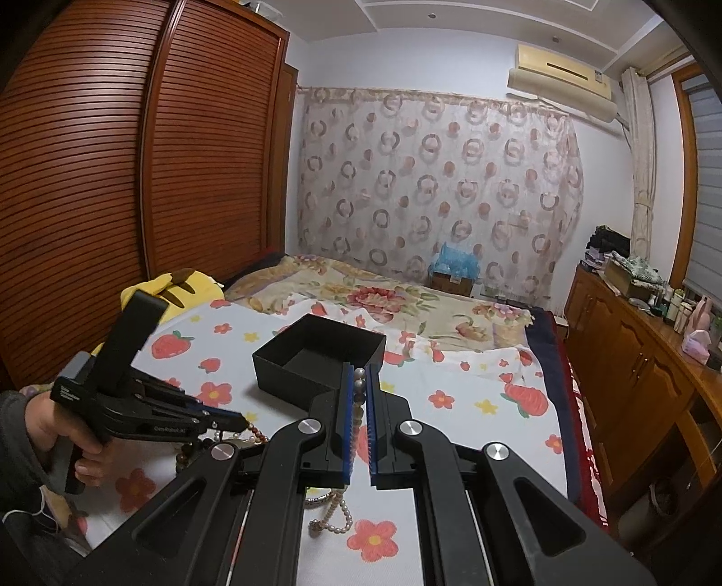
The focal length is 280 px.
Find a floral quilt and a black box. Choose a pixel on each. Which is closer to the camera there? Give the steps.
Floral quilt: at (457, 322), depth ≈ 116.7 cm
Black box: at (332, 345), depth ≈ 41.2 cm
Comparison: 41.2 < 116.7
Answer: black box
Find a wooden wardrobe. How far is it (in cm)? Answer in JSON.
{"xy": [154, 161], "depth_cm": 67.6}
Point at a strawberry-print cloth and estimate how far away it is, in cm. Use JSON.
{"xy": [482, 397], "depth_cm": 34.9}
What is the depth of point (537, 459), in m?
0.24
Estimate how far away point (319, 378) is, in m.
0.37
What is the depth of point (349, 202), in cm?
218.3
